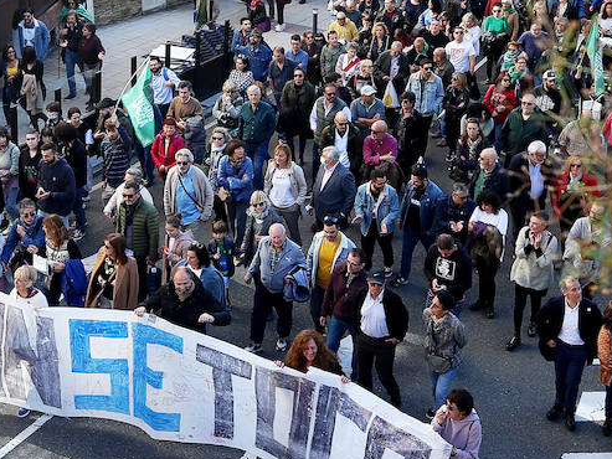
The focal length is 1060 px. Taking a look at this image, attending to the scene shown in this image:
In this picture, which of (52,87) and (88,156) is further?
(52,87)

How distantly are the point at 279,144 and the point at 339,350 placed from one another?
3.22 m

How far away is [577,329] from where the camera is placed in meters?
10.6

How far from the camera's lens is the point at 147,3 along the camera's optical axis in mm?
27144

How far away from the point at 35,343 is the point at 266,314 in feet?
8.70

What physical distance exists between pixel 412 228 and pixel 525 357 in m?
2.03

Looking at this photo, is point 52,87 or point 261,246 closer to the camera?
point 261,246

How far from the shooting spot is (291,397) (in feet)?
33.1

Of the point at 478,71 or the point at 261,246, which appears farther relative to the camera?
the point at 478,71

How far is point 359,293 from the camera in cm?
1082

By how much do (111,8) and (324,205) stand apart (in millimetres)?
14353

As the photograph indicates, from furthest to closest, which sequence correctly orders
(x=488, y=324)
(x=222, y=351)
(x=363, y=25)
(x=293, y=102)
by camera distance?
(x=363, y=25) → (x=293, y=102) → (x=488, y=324) → (x=222, y=351)

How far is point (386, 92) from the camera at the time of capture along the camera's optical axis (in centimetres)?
1631

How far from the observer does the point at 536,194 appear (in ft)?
43.2

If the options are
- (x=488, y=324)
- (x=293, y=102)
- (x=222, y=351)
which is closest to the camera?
(x=222, y=351)

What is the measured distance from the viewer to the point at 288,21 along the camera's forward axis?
2704 centimetres

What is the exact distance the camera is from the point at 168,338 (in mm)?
10506

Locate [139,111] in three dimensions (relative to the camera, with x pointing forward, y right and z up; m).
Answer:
(15.75, -2.51, 1.78)

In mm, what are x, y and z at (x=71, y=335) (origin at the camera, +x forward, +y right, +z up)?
(10797, -2381, -1063)

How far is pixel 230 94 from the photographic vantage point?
15.9 m

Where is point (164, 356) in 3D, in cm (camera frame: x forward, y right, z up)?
(1058, -140, -123)

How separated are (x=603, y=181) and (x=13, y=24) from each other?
1927 centimetres

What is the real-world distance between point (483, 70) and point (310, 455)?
12.7 meters
